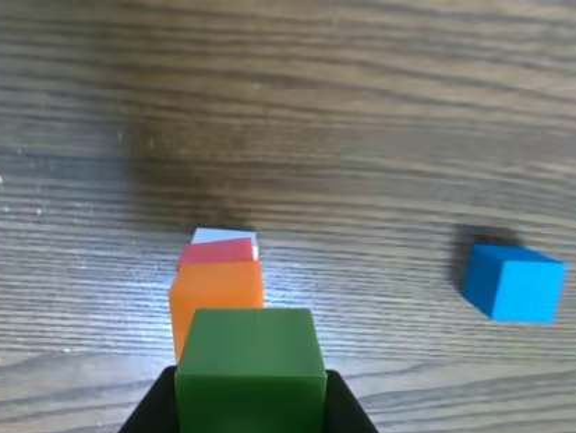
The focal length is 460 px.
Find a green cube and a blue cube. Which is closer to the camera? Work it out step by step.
Green cube: at (253, 369), depth ≈ 7.9 cm
Blue cube: at (512, 287), depth ≈ 18.2 cm
Compare the depths: 7.9 < 18.2
Closer to the camera: green cube
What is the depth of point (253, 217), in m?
0.198
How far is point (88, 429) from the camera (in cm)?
22.3
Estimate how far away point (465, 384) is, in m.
0.222
